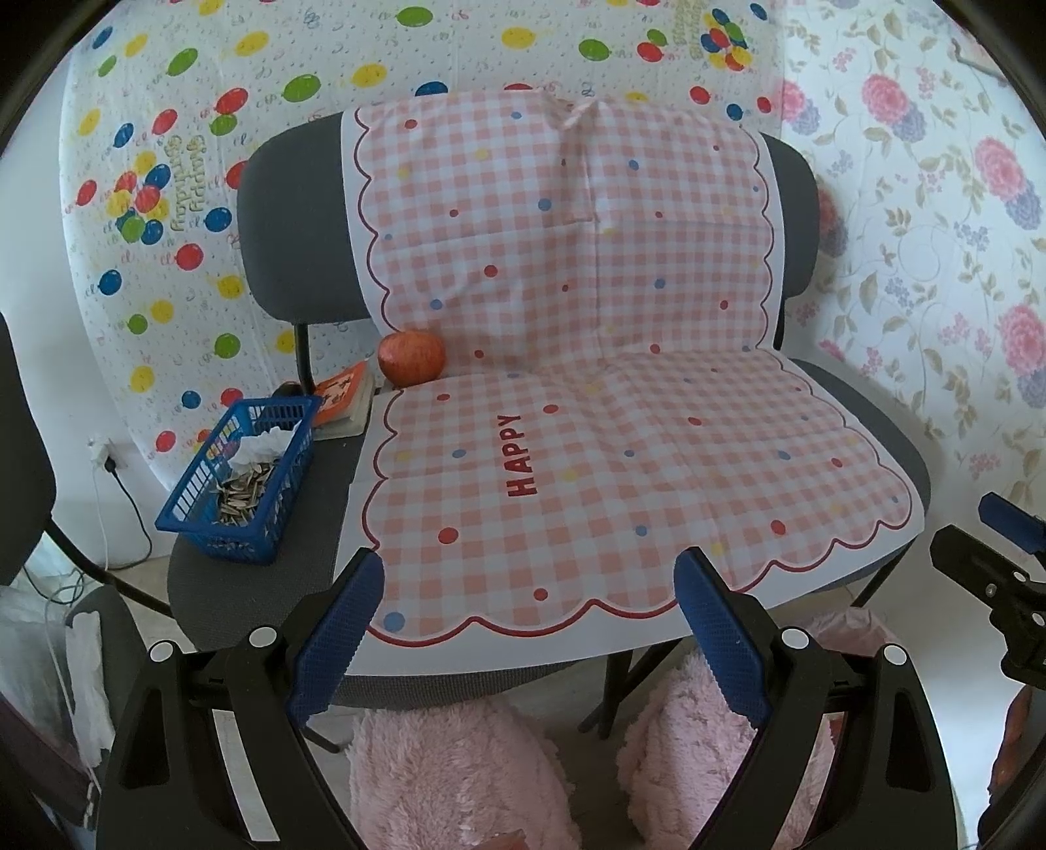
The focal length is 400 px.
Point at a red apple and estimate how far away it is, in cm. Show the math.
Pixel: (412, 358)
Edges: (378, 364), (445, 350)
Span in pixels = sqrt((445 - 378)^2 + (364 - 350)^2) = 68 px
Actual span: about 8.3 cm
Depth = focal length * actual span / span in pixels = 400 * 8.3 / 68 = 48.8 cm
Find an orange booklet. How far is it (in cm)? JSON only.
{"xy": [339, 391], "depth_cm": 41.7}
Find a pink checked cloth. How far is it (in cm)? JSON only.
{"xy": [612, 417], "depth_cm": 40.0}
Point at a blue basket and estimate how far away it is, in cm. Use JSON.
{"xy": [190, 512], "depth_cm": 24.3}
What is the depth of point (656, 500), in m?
0.300
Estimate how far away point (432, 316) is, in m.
0.472
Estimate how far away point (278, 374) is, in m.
0.576
